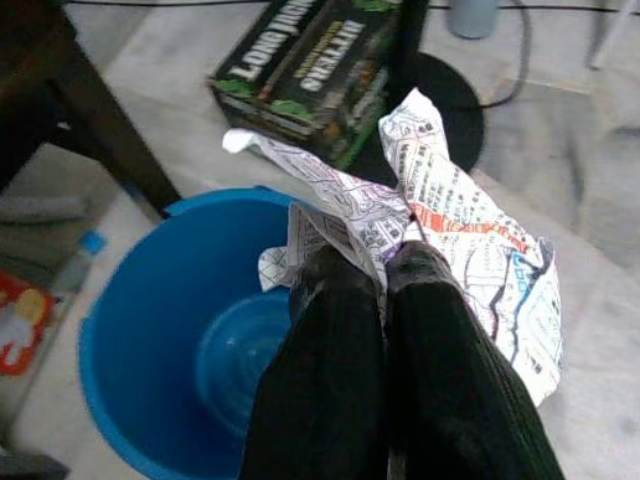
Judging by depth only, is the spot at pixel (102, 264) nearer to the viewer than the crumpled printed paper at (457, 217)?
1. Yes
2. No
2.

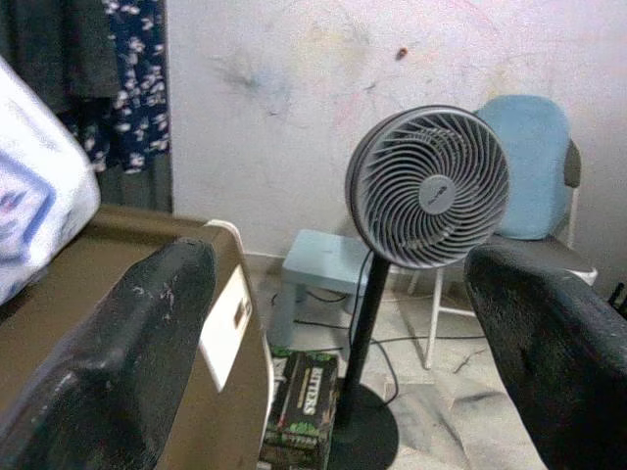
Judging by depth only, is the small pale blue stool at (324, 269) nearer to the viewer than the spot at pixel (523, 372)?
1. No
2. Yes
1.

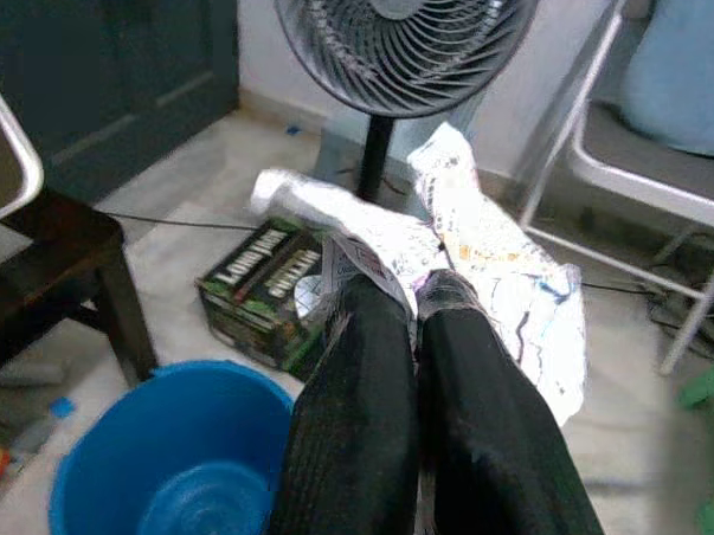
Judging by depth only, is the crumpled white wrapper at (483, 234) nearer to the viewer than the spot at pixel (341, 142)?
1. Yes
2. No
1.

